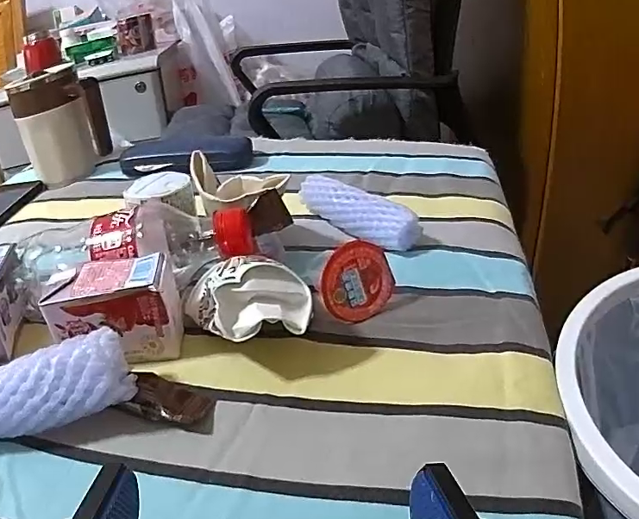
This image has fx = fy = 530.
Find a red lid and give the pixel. (356, 292)
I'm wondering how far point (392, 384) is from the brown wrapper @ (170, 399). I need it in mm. About 114 mm
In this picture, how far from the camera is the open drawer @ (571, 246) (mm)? No open drawer in view, so I can't say.
